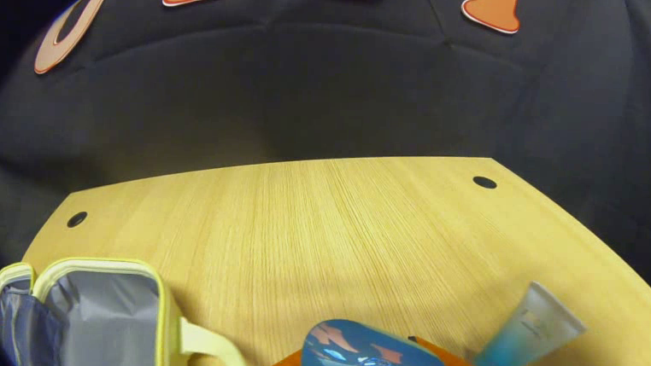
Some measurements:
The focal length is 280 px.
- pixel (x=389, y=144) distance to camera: 55.2 cm
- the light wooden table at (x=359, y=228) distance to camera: 36.9 cm
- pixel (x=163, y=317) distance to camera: 16.7 cm
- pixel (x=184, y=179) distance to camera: 52.0 cm
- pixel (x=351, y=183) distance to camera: 48.3 cm
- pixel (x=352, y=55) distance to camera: 42.3 cm
